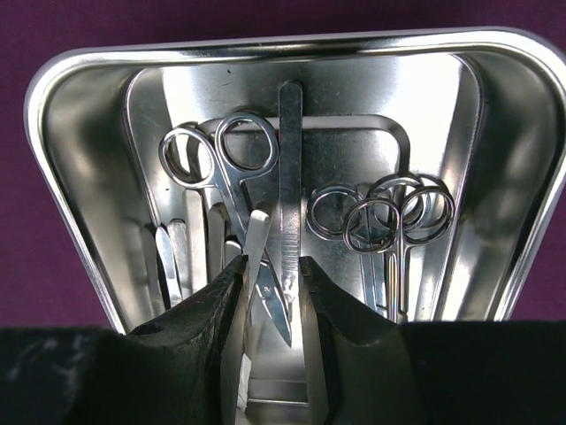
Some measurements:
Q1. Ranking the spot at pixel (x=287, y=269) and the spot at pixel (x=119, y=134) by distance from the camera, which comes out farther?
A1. Between the spot at pixel (x=287, y=269) and the spot at pixel (x=119, y=134), the one lying at greater depth is the spot at pixel (x=287, y=269).

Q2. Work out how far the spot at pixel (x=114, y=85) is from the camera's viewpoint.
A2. From the viewpoint of this photo, the spot at pixel (x=114, y=85) is 129 millimeters away.

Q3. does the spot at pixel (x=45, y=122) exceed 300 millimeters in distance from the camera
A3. No

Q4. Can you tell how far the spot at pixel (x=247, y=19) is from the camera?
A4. As far as I can tell, the spot at pixel (x=247, y=19) is 122 millimeters from the camera.

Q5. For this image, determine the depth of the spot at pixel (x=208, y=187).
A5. The estimated depth of the spot at pixel (x=208, y=187) from the camera is 158 millimeters.

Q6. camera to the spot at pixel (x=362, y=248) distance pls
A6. Seen from the camera, the spot at pixel (x=362, y=248) lies at a depth of 159 millimeters.

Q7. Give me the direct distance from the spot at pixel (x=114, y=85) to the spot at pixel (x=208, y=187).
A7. A string stretched from the spot at pixel (x=114, y=85) to the spot at pixel (x=208, y=187) would measure 55 millimeters.

